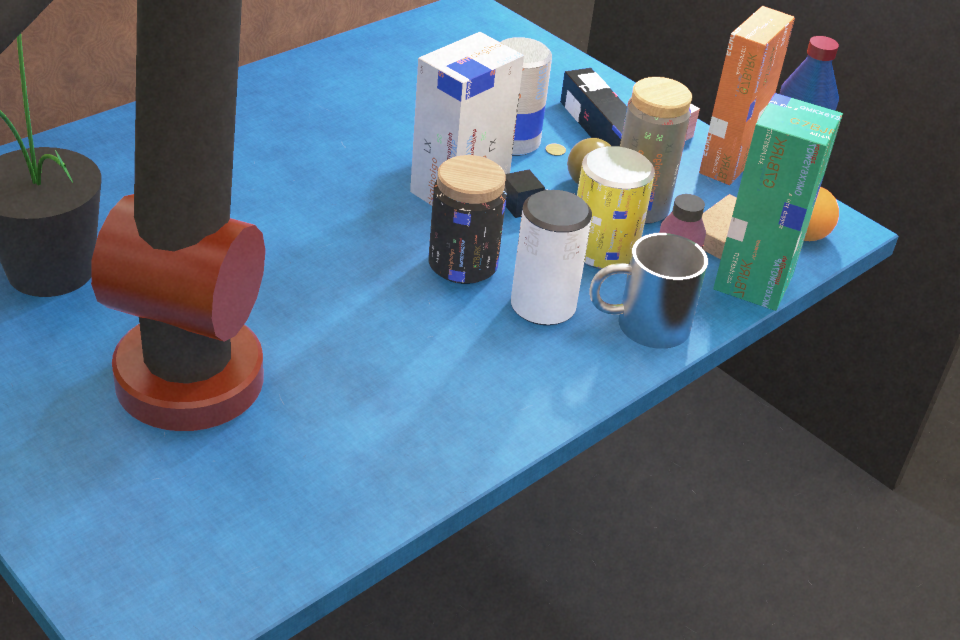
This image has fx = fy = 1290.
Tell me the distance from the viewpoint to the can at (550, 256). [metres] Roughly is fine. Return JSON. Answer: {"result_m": 1.2}
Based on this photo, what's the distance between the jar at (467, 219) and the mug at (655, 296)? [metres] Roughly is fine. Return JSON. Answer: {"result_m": 0.2}
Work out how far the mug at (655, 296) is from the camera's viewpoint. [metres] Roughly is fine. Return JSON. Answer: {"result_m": 1.2}
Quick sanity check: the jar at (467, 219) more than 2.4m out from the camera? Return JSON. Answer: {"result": false}
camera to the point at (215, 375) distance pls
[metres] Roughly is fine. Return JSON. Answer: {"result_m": 1.1}
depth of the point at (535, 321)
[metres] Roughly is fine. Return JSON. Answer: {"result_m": 1.3}
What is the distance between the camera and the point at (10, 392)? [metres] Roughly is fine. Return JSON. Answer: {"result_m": 1.1}
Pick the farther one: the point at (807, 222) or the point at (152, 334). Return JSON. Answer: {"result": "point at (807, 222)"}
